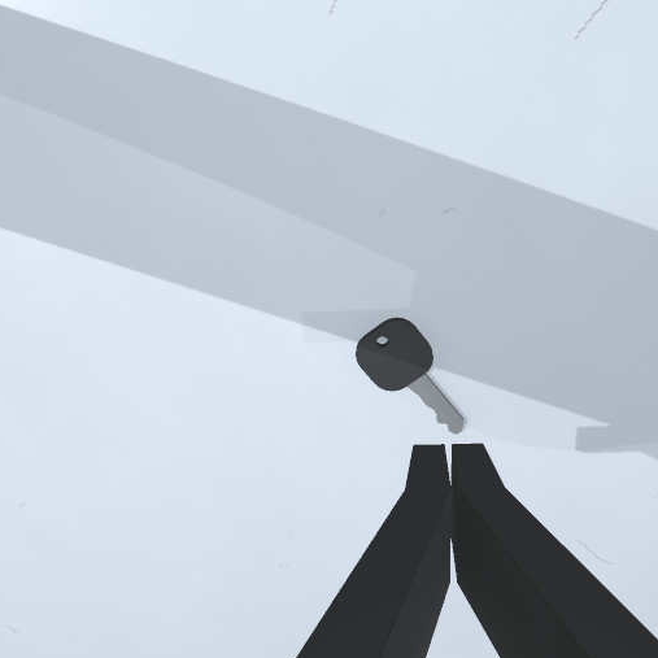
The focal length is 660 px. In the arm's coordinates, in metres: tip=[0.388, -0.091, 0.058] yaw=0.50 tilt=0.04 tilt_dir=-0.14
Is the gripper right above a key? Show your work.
Key: pixel (405, 366)
Spot straight below the gripper: (416, 322)
Gap right in the image ≈ -0.005 m
Gap up in the image ≈ -0.015 m
Image right, in the arm's axes = (cos(yaw), sin(yaw)) = (cos(0.50), sin(0.50)) = (0.878, 0.479)
Image up, in the arm's axes = (-sin(yaw), cos(yaw)) = (-0.479, 0.878)
Move = gap right * image right + gap up * image up = -0.005 * (0.878, 0.479) + (-0.015) * (-0.479, 0.878) = (0.003, -0.016) m
New position = tip + move = (0.388, -0.091) + (0.003, -0.016) = (0.391, -0.107) m
Length of the move = sqrt(0.003^2 + (-0.016)^2) = 0.016 m
Lined up (within 0.02 m)? 0.016 < 0.02, so yes
